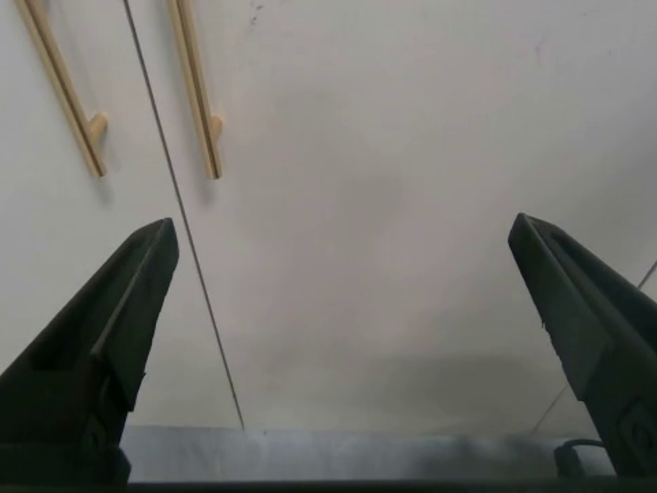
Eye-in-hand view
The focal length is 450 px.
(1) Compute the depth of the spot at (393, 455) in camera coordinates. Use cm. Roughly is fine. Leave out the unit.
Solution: 74
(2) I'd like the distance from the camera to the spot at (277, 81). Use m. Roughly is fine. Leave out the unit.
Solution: 0.26
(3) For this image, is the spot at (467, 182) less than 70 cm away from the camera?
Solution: Yes
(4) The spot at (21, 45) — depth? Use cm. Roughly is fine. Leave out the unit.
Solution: 24
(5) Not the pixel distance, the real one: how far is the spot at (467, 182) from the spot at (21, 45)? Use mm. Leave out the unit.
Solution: 284
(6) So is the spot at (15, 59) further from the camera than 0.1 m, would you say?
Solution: Yes
